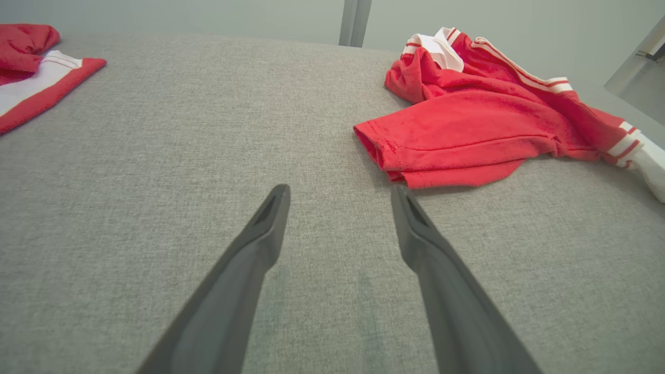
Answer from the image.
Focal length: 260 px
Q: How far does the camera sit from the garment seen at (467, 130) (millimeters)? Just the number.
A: 200
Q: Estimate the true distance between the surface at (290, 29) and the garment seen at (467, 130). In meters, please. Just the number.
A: 0.589
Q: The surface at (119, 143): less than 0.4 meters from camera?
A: yes
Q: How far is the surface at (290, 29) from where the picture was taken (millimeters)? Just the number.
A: 634
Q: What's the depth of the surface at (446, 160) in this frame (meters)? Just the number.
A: 0.183
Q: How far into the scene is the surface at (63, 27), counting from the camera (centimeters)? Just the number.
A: 54.3
